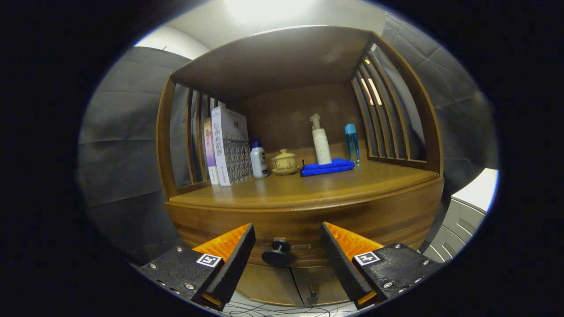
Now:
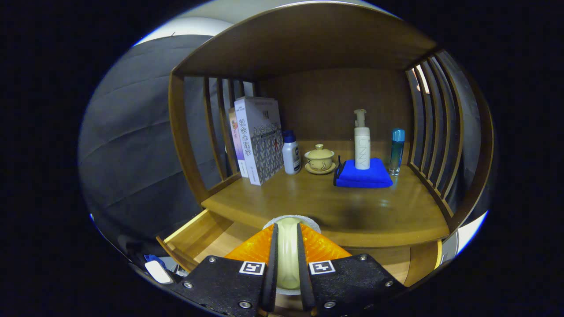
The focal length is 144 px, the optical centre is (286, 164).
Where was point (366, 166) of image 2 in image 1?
[328, 161]
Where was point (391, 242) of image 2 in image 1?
[375, 190]
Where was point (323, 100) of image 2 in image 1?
[283, 115]
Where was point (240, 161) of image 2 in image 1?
[211, 168]
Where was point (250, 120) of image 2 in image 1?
[224, 125]
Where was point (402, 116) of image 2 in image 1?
[352, 116]
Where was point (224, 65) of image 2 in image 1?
[207, 79]
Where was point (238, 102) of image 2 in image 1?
[214, 109]
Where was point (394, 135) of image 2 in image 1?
[346, 129]
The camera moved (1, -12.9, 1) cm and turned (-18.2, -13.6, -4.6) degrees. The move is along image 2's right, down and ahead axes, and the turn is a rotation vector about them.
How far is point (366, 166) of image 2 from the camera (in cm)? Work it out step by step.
Match in image 1: (328, 161)
Lens distortion: too large to triangulate
Estimated depth ≈ 35.2 cm
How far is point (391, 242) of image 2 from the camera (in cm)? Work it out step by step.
Match in image 1: (375, 190)
Lens distortion: too large to triangulate
Estimated depth ≈ 13.6 cm
